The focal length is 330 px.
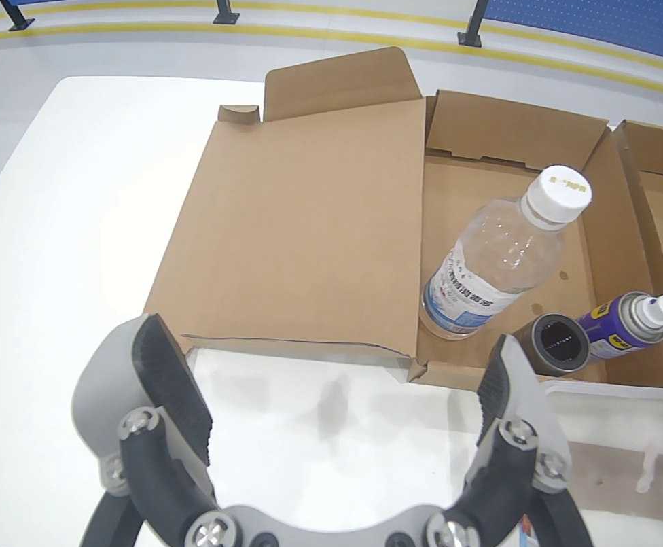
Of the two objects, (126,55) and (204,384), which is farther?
(126,55)

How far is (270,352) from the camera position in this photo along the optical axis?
0.313m

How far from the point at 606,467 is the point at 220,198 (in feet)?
1.579

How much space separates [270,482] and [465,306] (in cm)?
22.2

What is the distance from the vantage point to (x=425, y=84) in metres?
1.802

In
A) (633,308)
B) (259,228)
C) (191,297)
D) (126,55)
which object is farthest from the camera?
(126,55)

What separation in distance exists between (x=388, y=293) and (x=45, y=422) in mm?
343

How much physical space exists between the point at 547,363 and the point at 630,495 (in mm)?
170

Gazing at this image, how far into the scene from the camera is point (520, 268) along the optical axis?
20.6cm

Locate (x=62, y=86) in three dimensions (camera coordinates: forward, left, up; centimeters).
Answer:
(50.0, 40.9, 28.6)

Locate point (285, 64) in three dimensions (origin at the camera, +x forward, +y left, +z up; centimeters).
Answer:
(185.3, 24.7, 111.5)

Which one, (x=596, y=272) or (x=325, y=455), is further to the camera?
(x=596, y=272)

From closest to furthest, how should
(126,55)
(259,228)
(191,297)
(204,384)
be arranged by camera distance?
1. (204,384)
2. (191,297)
3. (259,228)
4. (126,55)

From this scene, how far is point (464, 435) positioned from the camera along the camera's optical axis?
28.1 centimetres

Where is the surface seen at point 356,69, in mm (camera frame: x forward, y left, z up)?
(389, -28, 228)

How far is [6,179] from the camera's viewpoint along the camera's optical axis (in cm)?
41.4

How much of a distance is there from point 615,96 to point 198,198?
244.6 centimetres

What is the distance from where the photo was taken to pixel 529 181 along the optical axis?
16.57 inches

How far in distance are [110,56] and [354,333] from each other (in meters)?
2.435

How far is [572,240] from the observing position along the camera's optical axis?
38.1 centimetres

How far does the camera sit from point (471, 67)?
1888 mm

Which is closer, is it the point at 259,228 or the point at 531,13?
the point at 259,228

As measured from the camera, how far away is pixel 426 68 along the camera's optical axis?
73.68 inches
